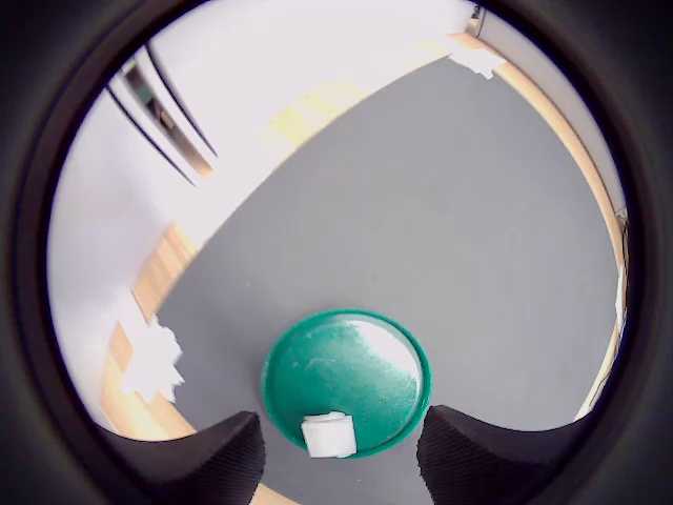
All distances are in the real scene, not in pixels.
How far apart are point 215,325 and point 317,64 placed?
0.169 metres

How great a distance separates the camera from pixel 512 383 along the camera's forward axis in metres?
0.135

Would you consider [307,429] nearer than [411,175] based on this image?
Yes

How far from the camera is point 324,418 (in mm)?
129

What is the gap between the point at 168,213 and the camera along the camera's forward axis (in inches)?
5.68

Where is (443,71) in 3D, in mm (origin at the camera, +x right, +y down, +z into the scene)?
(86, -158, 173)

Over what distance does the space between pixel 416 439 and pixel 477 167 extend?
6.63 inches

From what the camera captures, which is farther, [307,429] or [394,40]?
[394,40]

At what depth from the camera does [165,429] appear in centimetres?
13.1

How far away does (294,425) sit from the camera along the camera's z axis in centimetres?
13.2

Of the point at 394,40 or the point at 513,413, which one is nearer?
the point at 513,413

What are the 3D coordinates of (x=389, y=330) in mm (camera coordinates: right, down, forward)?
(24, 34, 140)

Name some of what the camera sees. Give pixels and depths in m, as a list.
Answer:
- green disc (363,363): 0.138 m
- small pale block (328,433): 0.120 m

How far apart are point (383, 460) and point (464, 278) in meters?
0.117

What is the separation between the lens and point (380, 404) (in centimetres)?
13.4

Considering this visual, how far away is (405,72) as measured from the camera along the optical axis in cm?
17.1

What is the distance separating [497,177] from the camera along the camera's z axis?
0.157 m

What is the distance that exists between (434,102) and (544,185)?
0.104 metres
